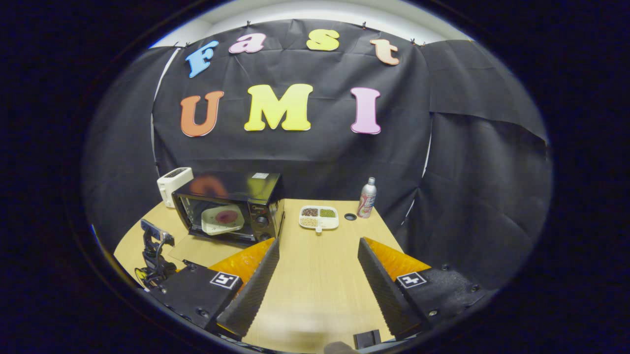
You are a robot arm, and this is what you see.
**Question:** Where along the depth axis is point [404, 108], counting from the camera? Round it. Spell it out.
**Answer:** Sixty-nine centimetres

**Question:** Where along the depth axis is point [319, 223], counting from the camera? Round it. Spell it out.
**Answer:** Fifty-eight centimetres

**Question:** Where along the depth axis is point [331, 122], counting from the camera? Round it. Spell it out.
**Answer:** Seventy-two centimetres

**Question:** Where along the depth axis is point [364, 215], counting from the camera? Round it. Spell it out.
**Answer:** Sixty-four centimetres

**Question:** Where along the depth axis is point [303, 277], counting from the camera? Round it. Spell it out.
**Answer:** Thirty-four centimetres

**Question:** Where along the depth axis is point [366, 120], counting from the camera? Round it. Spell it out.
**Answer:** Seventy-one centimetres

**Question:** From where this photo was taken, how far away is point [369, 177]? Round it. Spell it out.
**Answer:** Eighty-two centimetres

